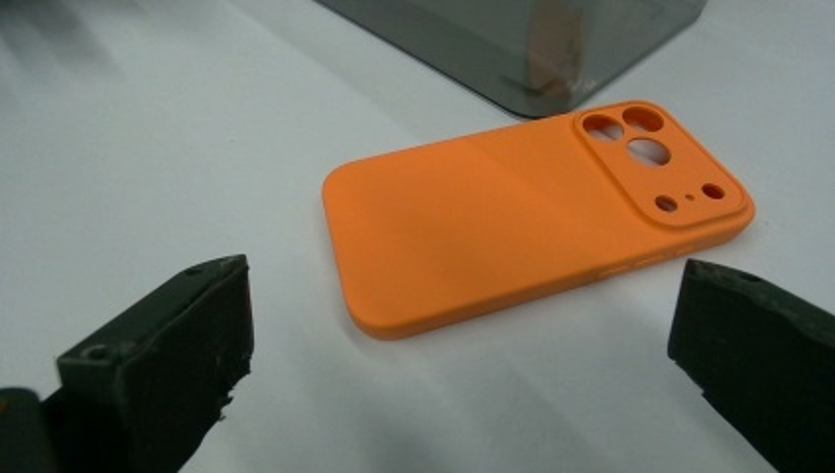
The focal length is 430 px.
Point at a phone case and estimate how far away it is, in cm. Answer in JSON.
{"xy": [532, 223], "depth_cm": 15.0}
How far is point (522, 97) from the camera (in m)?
0.207
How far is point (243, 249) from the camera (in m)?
0.163
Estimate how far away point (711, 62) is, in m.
0.225
